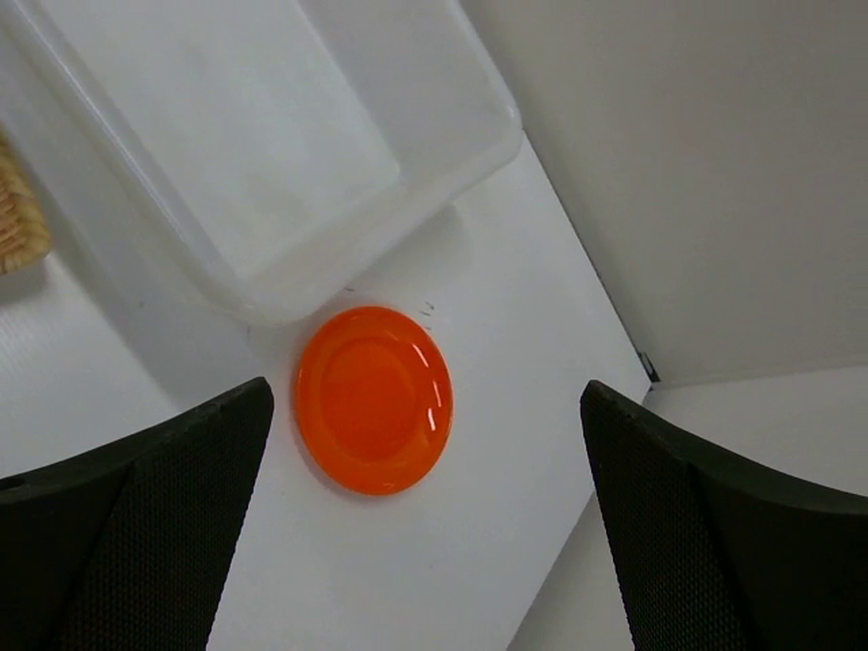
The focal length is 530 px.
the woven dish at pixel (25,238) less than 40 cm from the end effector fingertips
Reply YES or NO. YES
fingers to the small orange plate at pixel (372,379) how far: about 29.6 cm
